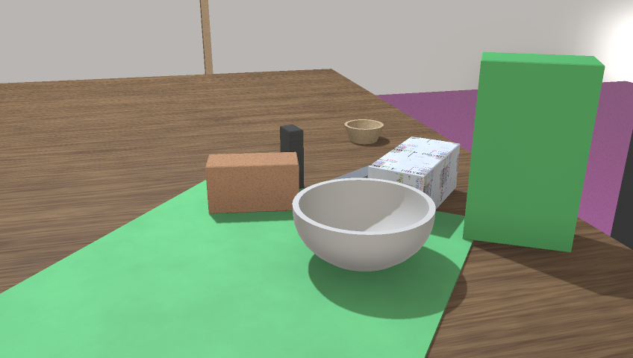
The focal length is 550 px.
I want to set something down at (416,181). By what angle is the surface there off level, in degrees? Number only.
90
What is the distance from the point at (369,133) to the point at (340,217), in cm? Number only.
28.3
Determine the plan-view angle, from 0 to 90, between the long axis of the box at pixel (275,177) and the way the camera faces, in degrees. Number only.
85
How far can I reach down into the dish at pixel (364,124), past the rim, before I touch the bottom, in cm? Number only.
1.9
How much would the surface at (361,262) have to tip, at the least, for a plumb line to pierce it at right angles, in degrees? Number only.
59
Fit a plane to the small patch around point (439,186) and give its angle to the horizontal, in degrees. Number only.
90
